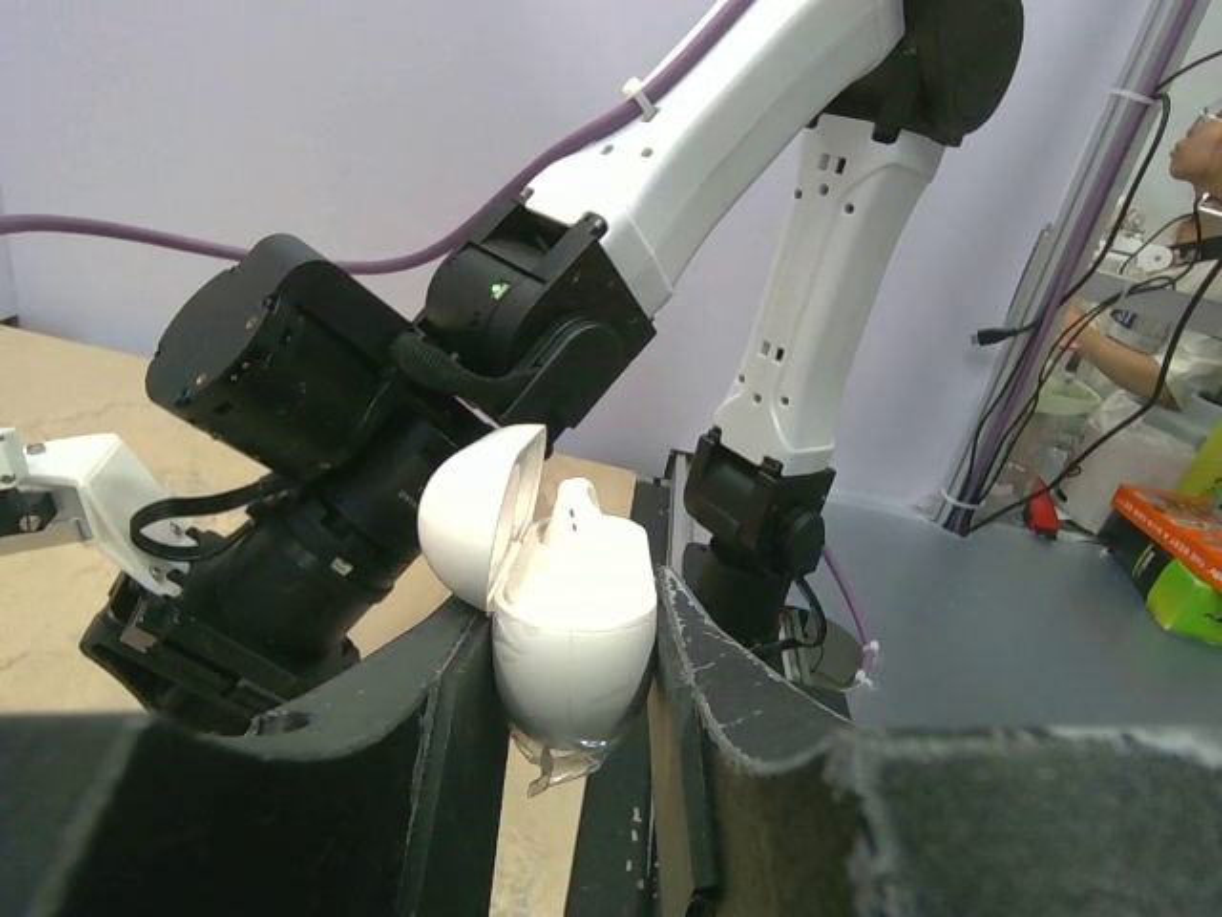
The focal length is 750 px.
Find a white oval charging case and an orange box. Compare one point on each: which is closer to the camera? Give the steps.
White oval charging case: pixel (566, 591), depth ≈ 10.6 cm
Orange box: pixel (1180, 524), depth ≈ 70.0 cm
Comparison: 10.6 < 70.0
Closer to the camera: white oval charging case
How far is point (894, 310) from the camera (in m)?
0.72
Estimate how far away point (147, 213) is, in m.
0.75
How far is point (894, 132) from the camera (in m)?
0.36
